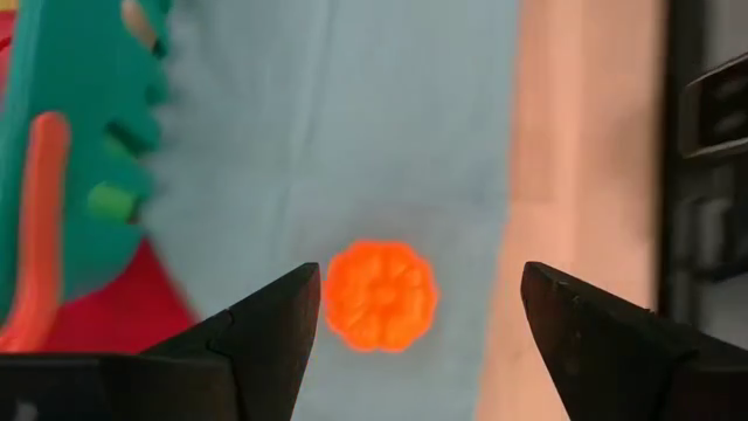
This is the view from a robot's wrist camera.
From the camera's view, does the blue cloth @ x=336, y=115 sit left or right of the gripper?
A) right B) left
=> B) left
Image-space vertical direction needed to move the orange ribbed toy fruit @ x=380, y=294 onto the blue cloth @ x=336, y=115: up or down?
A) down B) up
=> B) up
